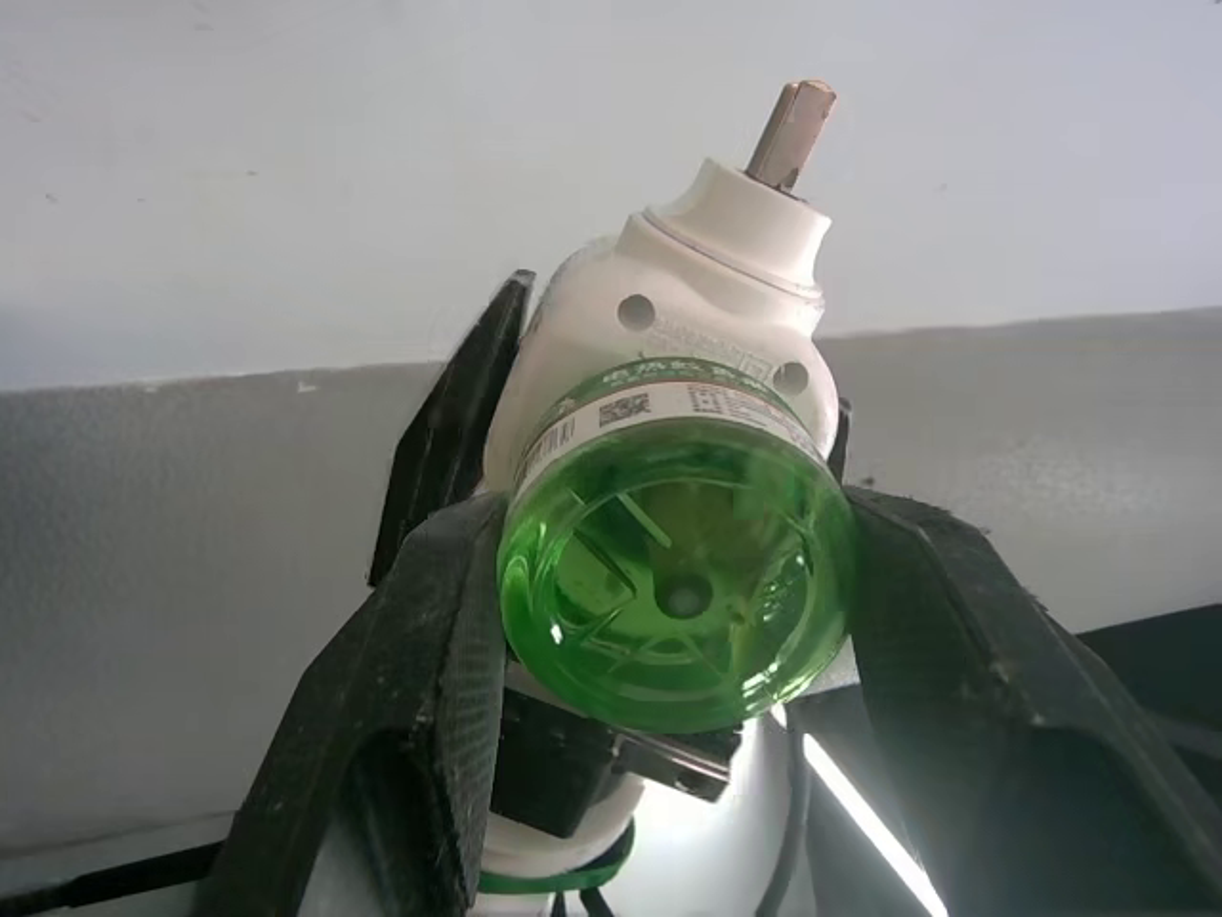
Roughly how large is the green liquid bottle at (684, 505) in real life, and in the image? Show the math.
Actual size ~ 4.6 cm
Edge pixels: (653, 730), (704, 362)
Size in the image = sqrt((704 - 653)**2 + (730 - 362)**2) = 372 px
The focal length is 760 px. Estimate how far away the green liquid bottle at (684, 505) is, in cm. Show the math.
Distance = focal length * actual size / size in the image = 760 * 4.6 / 372 = 9.4 cm
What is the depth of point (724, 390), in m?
0.092
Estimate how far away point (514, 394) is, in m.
0.111
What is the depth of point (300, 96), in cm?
31.2
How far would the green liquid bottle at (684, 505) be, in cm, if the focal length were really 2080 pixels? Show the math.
Distance = focal length * actual size / size in the image = 2080 * 4.6 / 372 = 25.7 cm
